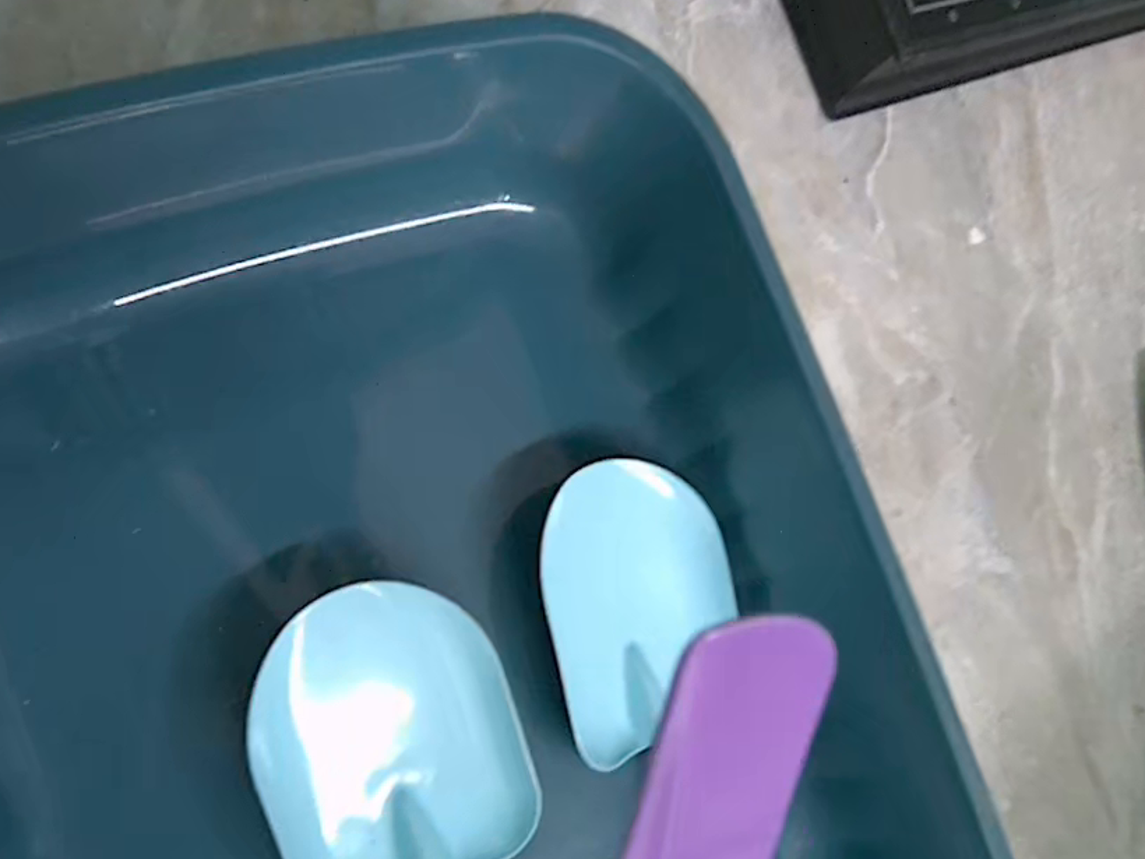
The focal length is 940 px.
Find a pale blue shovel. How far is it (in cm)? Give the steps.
Location: (390, 759)
Edge pixels: (271, 827), (526, 745)
Size in pixels = √((526 − 271)² + (827 − 745)²) = 268 px
Physical size ≈ 7.2 cm
Distance from the camera = focal length × physical size / size in pixels = 940 × 7.2 / 268 = 25.3 cm
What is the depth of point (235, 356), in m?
0.269
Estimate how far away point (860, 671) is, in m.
0.285
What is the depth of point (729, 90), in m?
0.363
